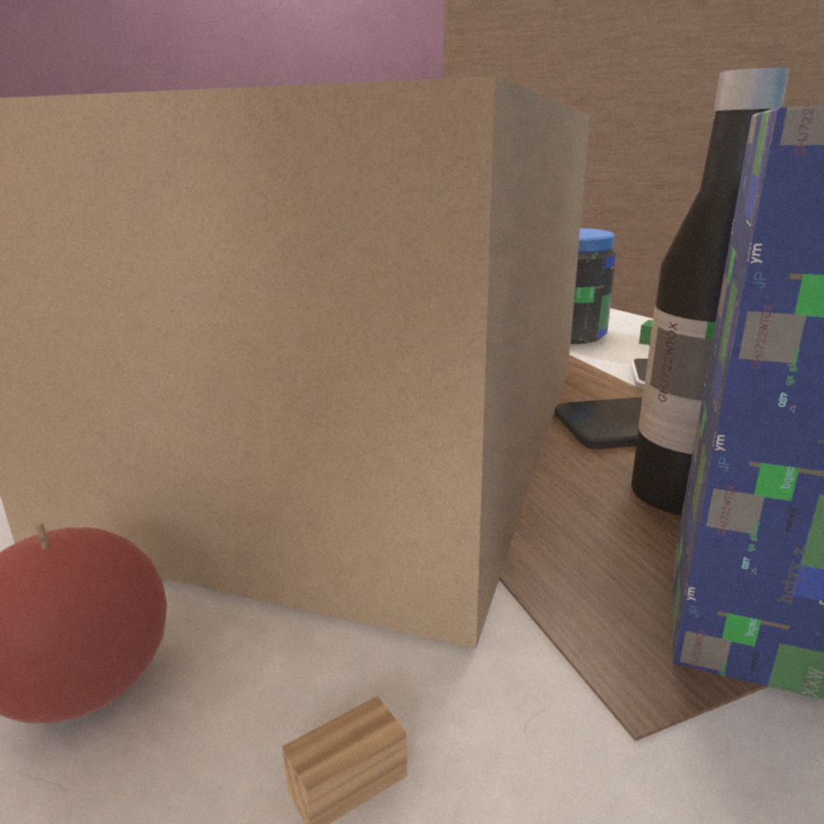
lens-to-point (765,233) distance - 198 mm
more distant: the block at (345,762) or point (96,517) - point (96,517)
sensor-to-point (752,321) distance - 209 mm
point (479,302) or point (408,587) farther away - point (408,587)
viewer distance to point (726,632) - 253 mm
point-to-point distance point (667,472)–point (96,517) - 309 mm
